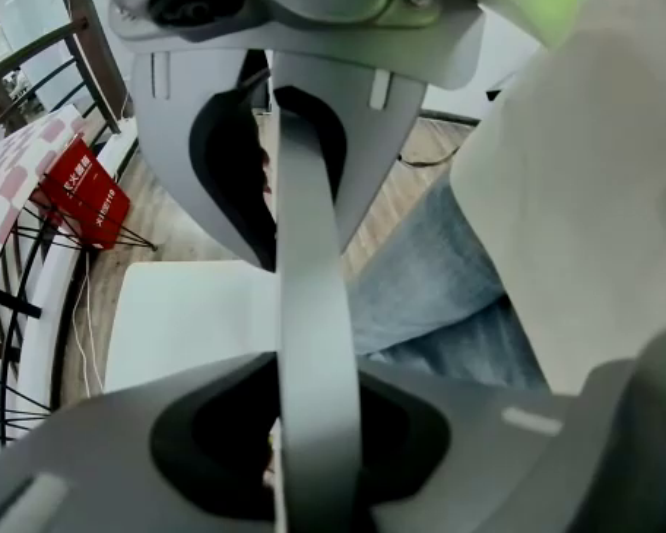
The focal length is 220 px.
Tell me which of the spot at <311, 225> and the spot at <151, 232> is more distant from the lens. the spot at <151, 232>
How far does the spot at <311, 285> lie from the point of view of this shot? 7.1 cm
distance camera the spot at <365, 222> 109.0 cm
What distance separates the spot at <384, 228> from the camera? 109.3 cm
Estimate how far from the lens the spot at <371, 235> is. 106.4 cm
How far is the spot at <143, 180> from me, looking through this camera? 97.3 cm
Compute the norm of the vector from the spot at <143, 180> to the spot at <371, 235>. 138.4 cm
